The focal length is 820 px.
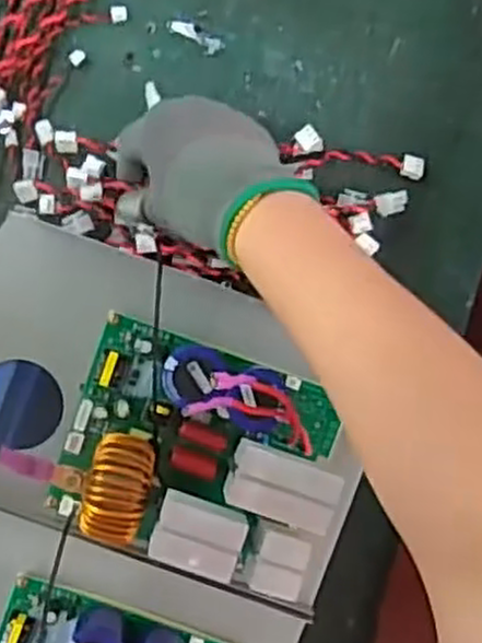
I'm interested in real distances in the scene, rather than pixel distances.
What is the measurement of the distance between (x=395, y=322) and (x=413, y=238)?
0.21 meters

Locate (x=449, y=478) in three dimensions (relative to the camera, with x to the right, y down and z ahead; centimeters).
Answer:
(8.6, 6.5, 33.9)

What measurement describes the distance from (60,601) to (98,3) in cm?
38.9

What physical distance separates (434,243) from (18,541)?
0.34 meters

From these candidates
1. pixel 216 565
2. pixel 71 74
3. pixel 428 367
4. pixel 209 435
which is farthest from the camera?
pixel 71 74

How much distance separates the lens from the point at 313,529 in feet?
1.35

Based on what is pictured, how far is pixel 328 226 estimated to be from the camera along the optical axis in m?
0.43

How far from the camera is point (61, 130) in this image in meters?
0.56

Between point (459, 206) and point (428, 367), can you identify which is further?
point (459, 206)

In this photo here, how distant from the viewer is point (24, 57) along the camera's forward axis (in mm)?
553

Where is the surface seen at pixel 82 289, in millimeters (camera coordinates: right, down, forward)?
(-94, -19, 482)

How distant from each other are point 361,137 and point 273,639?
0.34 meters

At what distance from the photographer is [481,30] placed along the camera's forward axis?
579 mm

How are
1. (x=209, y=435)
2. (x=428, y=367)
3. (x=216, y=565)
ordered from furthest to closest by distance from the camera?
1. (x=209, y=435)
2. (x=216, y=565)
3. (x=428, y=367)

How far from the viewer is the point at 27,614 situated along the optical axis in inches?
18.31

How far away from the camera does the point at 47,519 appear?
1.546 feet

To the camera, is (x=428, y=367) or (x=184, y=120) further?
(x=184, y=120)

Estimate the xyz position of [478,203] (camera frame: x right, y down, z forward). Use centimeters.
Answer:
(16.1, -7.9, 57.9)

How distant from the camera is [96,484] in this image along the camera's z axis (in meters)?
0.43

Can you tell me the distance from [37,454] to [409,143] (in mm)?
328

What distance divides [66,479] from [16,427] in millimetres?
46

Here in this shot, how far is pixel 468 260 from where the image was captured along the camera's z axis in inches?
22.81
